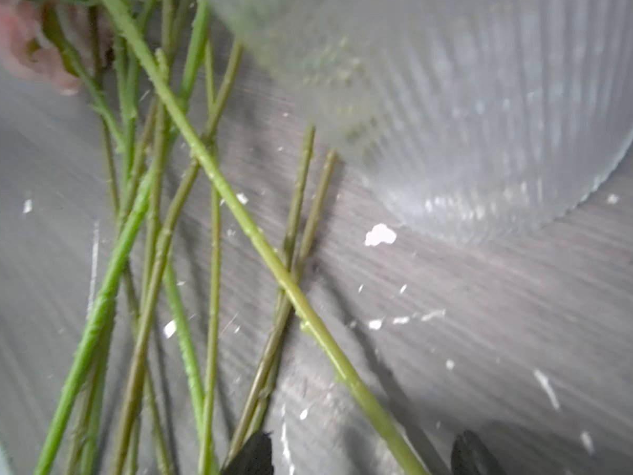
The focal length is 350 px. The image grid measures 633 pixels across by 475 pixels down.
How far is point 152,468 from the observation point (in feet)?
0.514

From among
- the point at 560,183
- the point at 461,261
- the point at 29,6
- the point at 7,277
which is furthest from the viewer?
the point at 7,277

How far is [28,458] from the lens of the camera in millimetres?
210

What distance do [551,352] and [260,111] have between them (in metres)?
0.152

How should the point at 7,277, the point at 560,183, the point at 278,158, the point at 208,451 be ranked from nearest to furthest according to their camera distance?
the point at 560,183, the point at 208,451, the point at 278,158, the point at 7,277

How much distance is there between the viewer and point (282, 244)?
0.482 ft

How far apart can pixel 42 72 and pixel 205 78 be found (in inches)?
5.25

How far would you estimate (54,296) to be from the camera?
0.237m

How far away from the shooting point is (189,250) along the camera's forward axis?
0.179m

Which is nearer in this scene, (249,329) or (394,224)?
(394,224)

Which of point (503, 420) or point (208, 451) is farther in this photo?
point (208, 451)

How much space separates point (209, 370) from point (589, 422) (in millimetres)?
128

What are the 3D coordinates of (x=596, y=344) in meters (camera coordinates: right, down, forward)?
(0.072, 0.026, 0.080)

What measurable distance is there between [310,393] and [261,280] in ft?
0.156

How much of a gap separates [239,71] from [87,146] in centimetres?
13.5

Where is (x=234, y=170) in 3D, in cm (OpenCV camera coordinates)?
(-3.7, -2.9, 17.5)

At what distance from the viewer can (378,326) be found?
11.5 cm

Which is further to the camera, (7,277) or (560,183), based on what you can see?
(7,277)

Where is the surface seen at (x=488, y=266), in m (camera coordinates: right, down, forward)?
(0.052, 0.008, 0.100)

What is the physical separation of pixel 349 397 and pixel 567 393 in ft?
0.211

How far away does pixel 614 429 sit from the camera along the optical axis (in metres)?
0.074

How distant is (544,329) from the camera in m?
0.088

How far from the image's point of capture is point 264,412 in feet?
0.431
